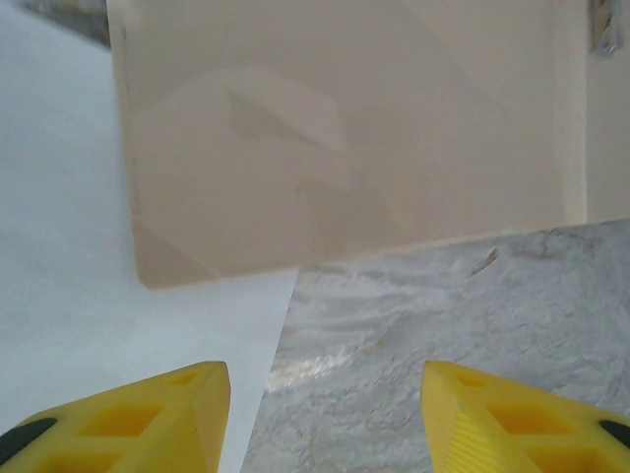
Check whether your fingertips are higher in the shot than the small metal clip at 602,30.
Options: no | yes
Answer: no
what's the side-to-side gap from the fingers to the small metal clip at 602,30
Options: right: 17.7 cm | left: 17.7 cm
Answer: right: 17.7 cm
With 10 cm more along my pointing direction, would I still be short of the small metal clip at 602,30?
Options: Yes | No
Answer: Yes
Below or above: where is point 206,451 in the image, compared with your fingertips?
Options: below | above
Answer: below
